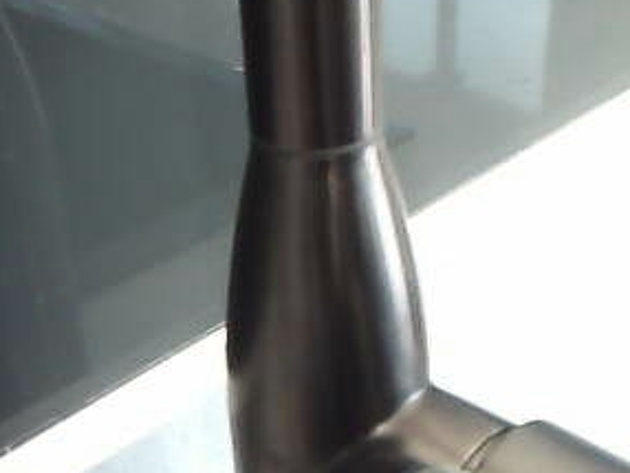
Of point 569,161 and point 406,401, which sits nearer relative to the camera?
point 406,401

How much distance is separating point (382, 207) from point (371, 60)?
2.8cm

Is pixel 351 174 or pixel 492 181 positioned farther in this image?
pixel 492 181

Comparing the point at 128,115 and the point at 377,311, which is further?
the point at 128,115

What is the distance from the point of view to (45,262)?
243 mm

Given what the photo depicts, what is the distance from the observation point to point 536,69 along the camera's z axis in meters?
0.378

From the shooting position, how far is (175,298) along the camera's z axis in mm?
276

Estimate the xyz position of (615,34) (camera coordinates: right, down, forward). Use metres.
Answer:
(0.129, -0.087, 0.416)

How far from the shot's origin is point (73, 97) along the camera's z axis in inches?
9.22

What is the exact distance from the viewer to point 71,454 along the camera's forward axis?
0.808ft

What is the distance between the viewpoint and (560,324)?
35.9 cm

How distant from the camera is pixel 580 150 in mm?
396

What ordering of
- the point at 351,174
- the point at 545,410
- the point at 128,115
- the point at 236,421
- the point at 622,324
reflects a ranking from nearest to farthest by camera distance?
the point at 351,174 → the point at 236,421 → the point at 128,115 → the point at 545,410 → the point at 622,324

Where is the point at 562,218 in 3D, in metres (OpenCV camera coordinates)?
(0.101, -0.007, 0.402)

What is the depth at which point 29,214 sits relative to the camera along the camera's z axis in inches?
9.28

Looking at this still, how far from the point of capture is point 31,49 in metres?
0.222

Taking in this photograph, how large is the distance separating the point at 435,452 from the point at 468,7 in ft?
0.638

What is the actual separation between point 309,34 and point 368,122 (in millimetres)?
21

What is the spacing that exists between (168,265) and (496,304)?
0.480 ft

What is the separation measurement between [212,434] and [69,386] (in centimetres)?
3.8

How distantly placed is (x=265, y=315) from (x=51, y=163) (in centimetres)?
7.8

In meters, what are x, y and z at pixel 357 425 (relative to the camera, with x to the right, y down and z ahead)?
(0.008, 0.035, 0.189)

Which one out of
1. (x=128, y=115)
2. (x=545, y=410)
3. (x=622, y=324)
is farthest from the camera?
(x=622, y=324)
